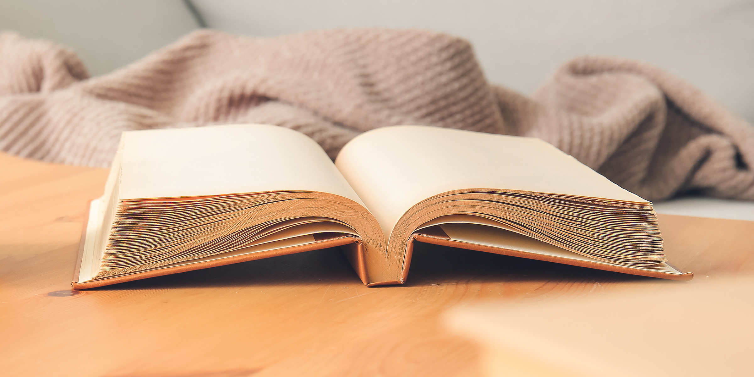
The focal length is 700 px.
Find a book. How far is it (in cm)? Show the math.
Position in the image: (357, 201)
Edges: (95, 201), (651, 206)
Span in pixels = sqrt((651 - 95)^2 + (206 - 201)^2) = 556 px
Actual span: about 28.0 cm
Depth = focal length * actual span / span in pixels = 700 * 28.0 / 556 = 35.3 cm
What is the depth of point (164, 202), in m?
0.321
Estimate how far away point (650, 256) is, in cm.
36.9
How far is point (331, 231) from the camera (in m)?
0.342
